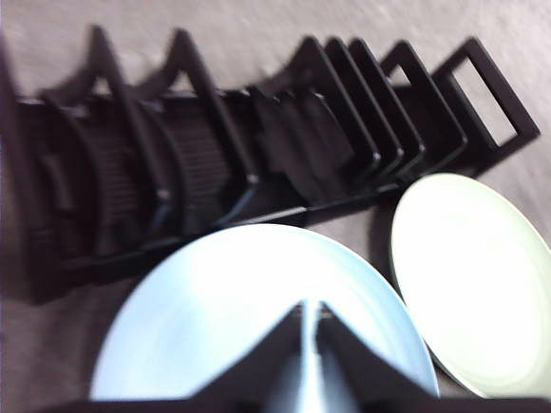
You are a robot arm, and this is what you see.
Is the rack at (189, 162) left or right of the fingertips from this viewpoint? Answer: left
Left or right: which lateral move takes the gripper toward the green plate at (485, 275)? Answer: right
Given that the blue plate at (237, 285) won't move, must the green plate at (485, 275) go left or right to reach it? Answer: left
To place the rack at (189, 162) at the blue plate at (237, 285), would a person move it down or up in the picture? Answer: down
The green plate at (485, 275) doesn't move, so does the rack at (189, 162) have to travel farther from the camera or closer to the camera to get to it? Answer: farther
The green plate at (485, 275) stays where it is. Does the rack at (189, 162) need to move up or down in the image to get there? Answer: down
